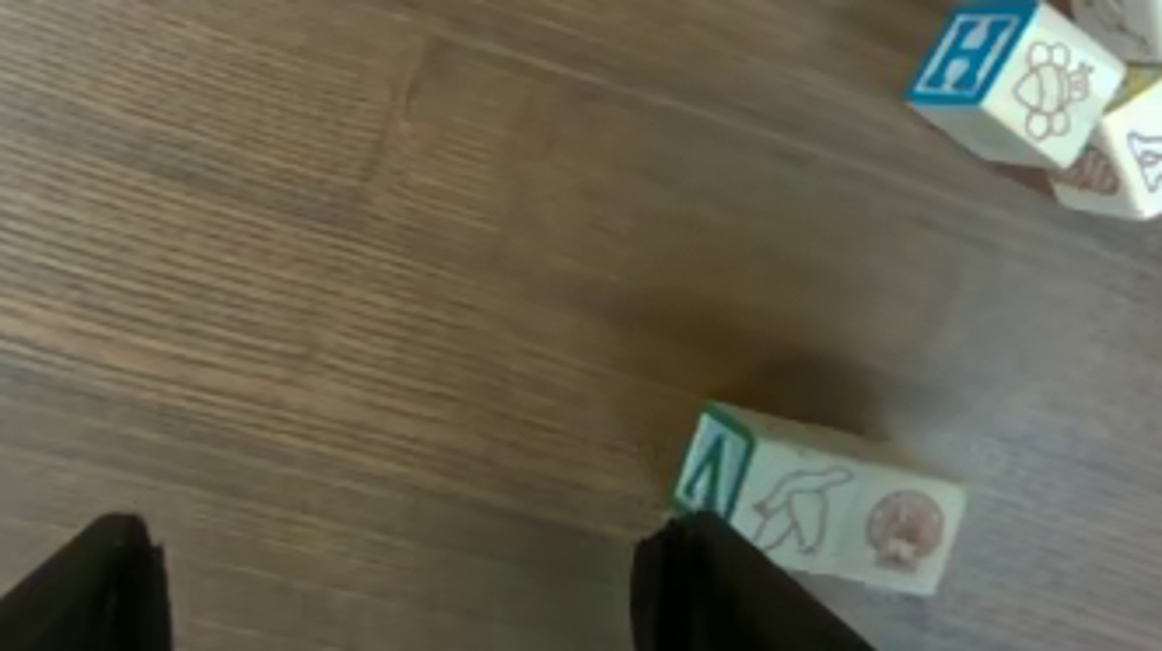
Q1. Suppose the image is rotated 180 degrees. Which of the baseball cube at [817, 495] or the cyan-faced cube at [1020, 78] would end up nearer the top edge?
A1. the baseball cube

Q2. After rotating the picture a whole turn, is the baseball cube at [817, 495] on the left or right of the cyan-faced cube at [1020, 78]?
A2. left

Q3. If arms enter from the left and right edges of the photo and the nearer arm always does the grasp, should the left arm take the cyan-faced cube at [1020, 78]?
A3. no

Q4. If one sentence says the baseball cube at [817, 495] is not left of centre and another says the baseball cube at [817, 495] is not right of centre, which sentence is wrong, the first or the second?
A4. the second

